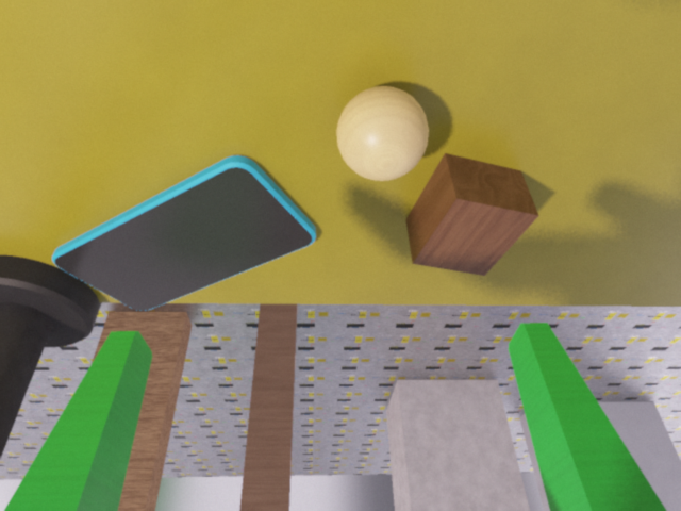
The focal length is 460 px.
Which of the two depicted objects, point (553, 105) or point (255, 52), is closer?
point (255, 52)

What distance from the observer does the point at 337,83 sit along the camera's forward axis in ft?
0.670

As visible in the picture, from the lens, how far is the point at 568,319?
2138 millimetres

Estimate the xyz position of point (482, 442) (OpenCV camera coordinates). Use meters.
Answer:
(0.748, 0.983, 2.425)

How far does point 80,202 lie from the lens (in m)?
0.257

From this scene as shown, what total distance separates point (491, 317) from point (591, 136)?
198.8 cm

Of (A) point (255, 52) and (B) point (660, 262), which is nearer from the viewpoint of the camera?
(A) point (255, 52)

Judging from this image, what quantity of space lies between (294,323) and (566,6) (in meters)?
1.606

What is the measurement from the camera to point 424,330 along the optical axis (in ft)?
7.162

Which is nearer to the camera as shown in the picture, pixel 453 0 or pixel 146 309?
pixel 453 0

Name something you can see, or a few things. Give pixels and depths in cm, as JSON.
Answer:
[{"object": "ball", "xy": [382, 133], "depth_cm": 18.3}, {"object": "block", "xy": [468, 215], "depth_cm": 22.5}, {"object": "phone", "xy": [188, 236], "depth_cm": 26.9}]

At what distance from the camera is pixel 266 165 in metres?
0.240

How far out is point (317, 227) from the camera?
0.278 m

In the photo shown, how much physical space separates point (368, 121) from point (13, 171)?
0.189 metres

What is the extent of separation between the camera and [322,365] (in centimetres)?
245.4

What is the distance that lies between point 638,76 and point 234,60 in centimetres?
17.8

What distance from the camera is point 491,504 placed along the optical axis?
2243mm

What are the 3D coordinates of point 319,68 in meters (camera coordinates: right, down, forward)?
(-0.009, -0.080, 0.198)
